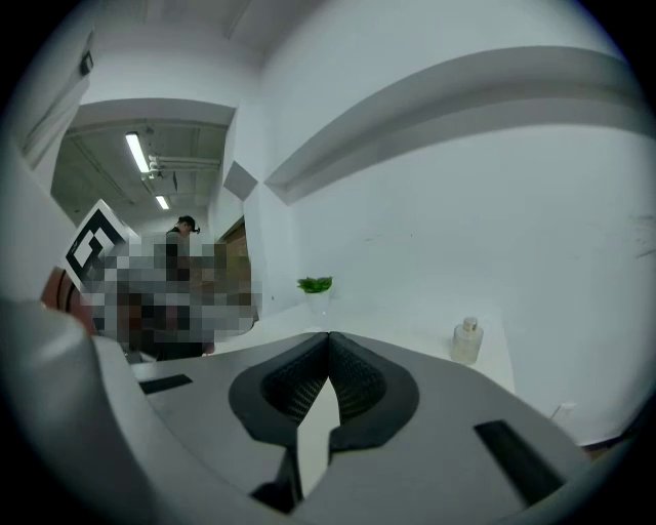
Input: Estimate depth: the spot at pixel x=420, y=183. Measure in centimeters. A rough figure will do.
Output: around 44 centimeters
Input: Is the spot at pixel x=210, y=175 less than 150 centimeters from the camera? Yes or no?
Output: no
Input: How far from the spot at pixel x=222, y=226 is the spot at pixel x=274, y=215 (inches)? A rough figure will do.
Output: around 78 inches
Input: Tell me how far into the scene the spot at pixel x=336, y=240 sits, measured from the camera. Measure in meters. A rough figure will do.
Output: around 0.75 meters
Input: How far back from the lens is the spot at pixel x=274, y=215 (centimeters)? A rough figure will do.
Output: around 95 centimeters
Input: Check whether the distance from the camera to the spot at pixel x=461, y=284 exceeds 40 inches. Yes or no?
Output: no
